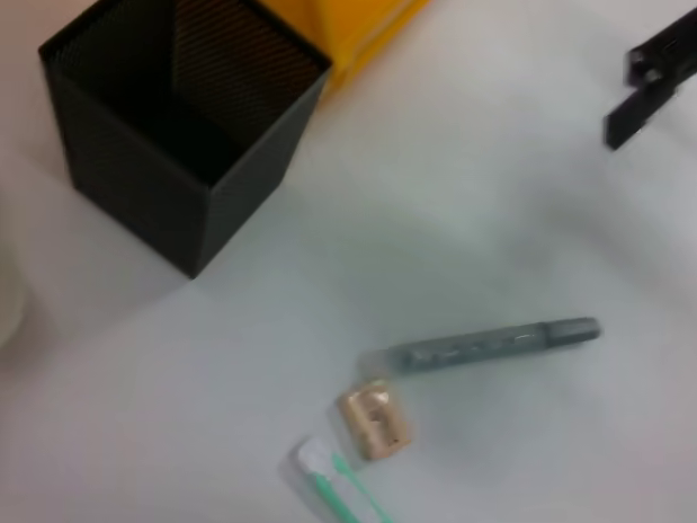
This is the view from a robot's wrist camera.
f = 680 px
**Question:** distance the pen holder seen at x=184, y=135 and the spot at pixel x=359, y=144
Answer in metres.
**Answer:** 0.093

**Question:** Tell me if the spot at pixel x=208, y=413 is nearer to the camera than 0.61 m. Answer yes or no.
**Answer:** yes

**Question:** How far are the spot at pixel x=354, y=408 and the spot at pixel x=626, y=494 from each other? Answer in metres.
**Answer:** 0.149

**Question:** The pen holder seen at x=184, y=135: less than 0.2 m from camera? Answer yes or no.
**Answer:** no

